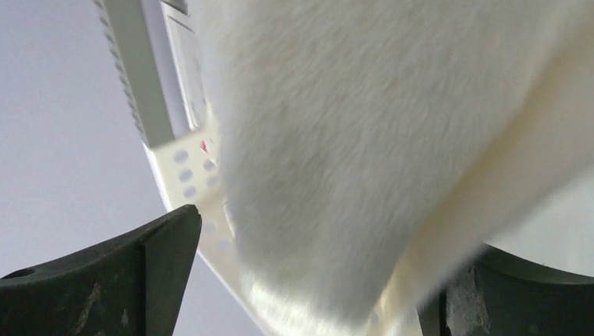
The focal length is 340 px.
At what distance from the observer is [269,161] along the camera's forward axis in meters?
0.097

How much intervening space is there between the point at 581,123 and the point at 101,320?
0.459ft

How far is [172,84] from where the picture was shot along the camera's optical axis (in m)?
0.233

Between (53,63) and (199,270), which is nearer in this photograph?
(53,63)

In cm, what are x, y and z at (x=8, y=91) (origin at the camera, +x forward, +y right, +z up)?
(17.4, -14.4, 3.8)

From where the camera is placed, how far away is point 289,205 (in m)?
0.101

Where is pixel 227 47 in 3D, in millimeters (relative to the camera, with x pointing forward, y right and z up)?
(93, -19, 33)

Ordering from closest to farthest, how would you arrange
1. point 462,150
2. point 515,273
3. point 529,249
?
1. point 515,273
2. point 462,150
3. point 529,249

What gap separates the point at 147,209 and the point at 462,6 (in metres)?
0.249

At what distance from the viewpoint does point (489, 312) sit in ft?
0.231

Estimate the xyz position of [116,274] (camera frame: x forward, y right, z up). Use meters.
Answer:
(0.089, -0.047, -0.028)

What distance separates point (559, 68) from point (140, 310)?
139mm

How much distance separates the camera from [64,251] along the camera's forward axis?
230 millimetres

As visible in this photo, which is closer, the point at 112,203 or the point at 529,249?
the point at 529,249

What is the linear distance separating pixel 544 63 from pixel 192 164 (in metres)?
0.169

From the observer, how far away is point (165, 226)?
0.387 ft

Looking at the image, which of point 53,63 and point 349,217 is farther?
point 53,63

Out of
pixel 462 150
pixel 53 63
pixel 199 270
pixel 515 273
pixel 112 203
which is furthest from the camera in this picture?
pixel 199 270

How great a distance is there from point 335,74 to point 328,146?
19 mm

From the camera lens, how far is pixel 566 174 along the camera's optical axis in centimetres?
10.3

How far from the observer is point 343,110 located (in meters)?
0.088

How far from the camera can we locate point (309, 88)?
0.088 meters

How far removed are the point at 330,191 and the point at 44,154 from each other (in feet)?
0.606
